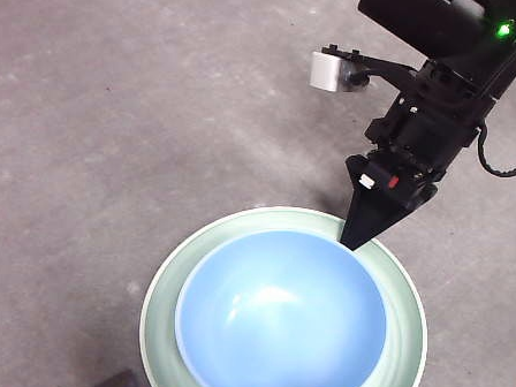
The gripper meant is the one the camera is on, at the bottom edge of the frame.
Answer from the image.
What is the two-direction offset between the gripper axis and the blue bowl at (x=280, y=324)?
Left by 40 mm; down by 112 mm.
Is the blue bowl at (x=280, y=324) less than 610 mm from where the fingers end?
Yes.
